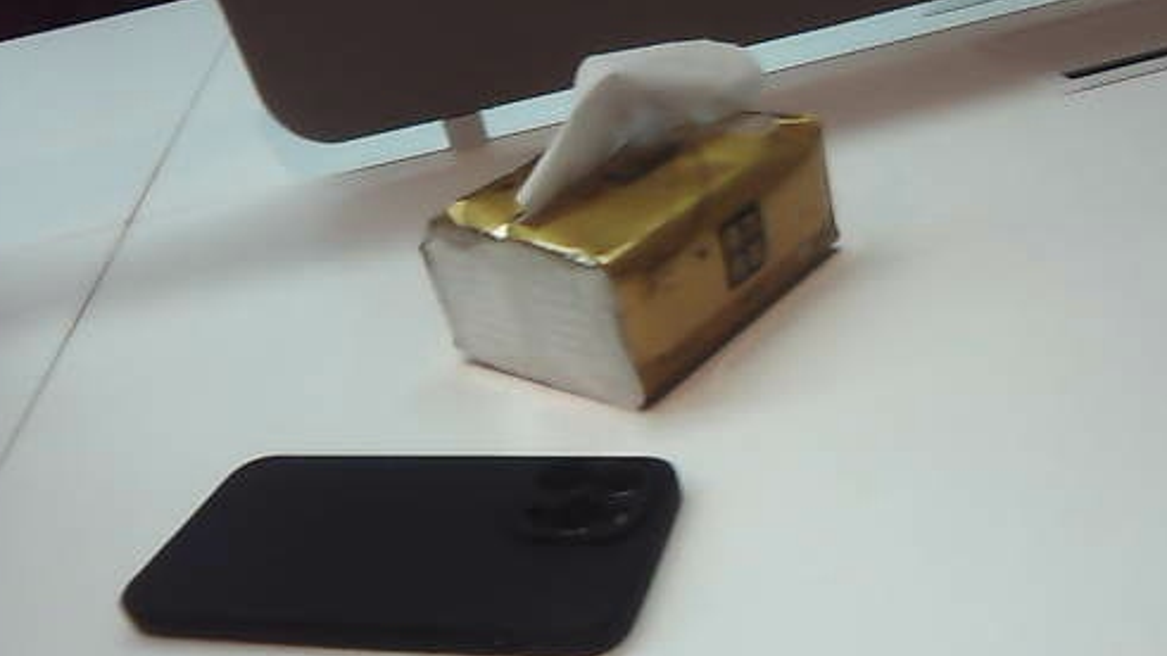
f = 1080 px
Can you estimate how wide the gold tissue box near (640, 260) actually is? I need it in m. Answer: Around 0.077 meters across.
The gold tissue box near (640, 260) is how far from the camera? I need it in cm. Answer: Somewhere near 36.3 centimeters.
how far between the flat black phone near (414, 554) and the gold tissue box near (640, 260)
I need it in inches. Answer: approx 4.8 inches
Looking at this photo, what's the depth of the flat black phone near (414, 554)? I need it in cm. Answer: 32.1 centimeters from the camera.
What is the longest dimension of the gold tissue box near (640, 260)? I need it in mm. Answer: around 162 millimeters
